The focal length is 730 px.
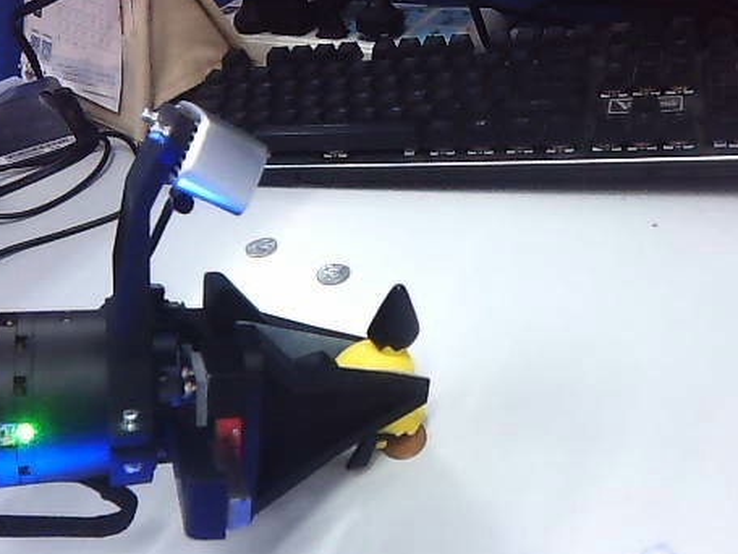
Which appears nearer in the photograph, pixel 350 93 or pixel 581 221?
pixel 581 221

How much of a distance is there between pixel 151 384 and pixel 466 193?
269 millimetres

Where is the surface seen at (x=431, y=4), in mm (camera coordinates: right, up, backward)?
(50, 218, -593)

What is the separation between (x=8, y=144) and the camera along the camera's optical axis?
22.16 inches

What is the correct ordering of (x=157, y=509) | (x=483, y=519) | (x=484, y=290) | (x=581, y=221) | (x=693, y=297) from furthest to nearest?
(x=581, y=221) → (x=484, y=290) → (x=693, y=297) → (x=157, y=509) → (x=483, y=519)

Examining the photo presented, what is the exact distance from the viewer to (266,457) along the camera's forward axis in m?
0.248

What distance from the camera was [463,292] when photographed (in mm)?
376

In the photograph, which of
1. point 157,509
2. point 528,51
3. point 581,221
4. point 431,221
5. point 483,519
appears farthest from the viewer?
point 528,51

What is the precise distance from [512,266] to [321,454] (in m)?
0.169

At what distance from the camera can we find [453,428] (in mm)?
309

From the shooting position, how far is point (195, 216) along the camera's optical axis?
0.482 meters

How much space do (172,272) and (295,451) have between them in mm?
212

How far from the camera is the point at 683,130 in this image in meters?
0.395

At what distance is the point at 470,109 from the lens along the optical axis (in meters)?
0.448

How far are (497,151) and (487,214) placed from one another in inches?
1.52

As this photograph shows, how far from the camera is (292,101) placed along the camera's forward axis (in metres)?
0.505

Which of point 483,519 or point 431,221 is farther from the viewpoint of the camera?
point 431,221

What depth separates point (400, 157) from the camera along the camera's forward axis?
0.448 metres

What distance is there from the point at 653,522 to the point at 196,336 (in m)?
0.174

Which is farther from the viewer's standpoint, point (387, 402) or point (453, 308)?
point (453, 308)

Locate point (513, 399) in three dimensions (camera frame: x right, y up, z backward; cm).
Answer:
(6.3, -5.3, -31.5)

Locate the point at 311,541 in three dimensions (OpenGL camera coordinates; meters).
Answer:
(-0.022, -0.100, -0.280)

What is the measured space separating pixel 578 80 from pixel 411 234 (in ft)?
0.467
